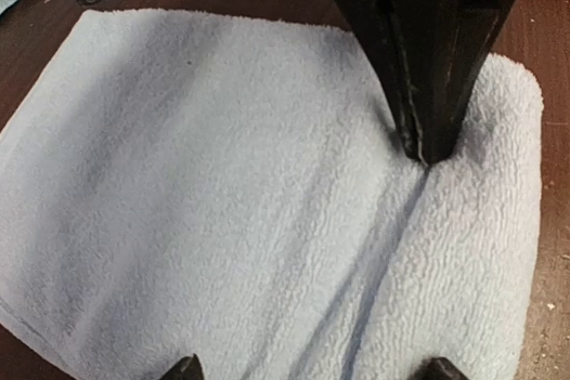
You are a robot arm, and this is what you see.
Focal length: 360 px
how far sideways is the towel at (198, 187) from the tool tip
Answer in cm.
4.3 cm left.
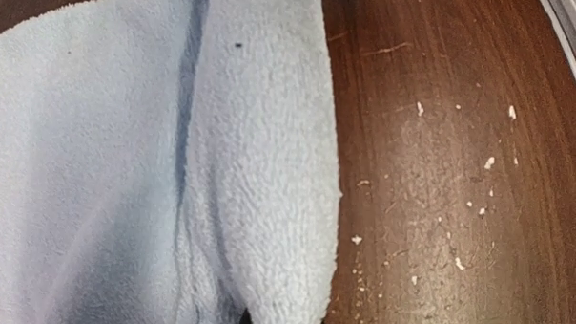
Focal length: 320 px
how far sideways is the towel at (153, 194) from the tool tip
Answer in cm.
4.8 cm left.
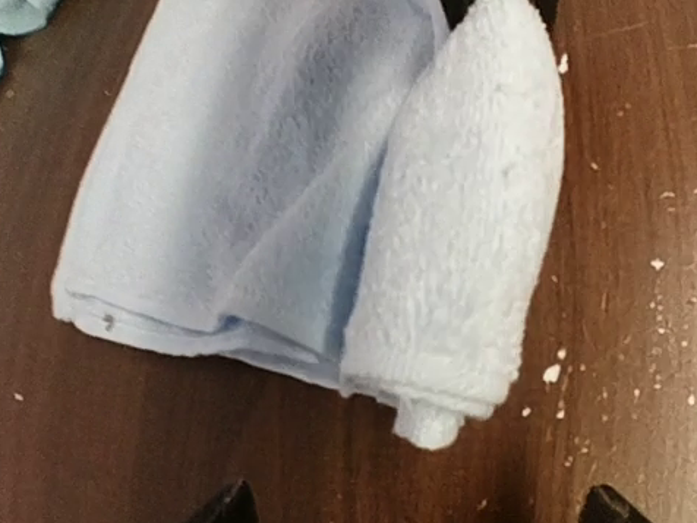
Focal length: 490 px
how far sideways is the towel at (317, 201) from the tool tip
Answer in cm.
3.0 cm left.
